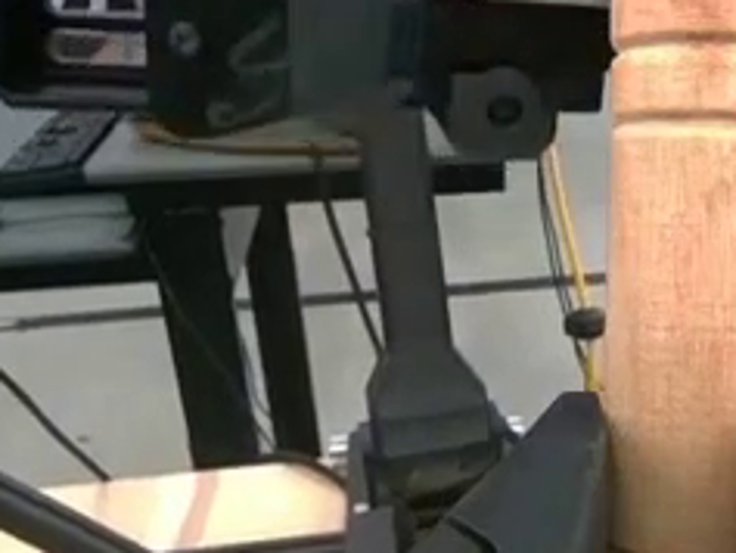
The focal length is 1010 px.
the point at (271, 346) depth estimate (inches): 60.2
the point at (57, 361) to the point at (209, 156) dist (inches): 72.7
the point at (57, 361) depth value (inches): 109.0
